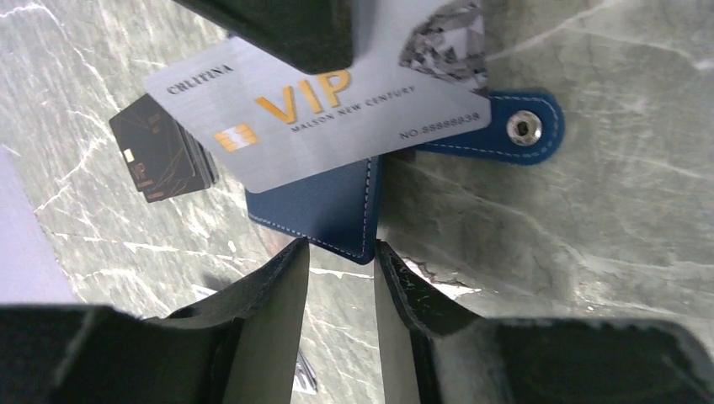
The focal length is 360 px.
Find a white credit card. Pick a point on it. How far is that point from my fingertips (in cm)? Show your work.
Where the fingertips would meet: at (341, 247), depth ~ 14.9 cm
White credit card: at (289, 124), depth ~ 10.8 cm
Ahead = object depth - fingertip depth = 10.8 - 14.9 = -4.1 cm
Right of the fingertips ~ -1.4 cm
Down from the fingertips ~ -4.1 cm
Straight-line distance = sqrt(ahead**2 + right**2 + down**2) = sqrt((-4.1)**2 + (-1.4)**2 + (-4.1)**2) = 6.0 cm
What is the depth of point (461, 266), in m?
0.139
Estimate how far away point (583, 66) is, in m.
0.096
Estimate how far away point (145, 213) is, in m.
0.289
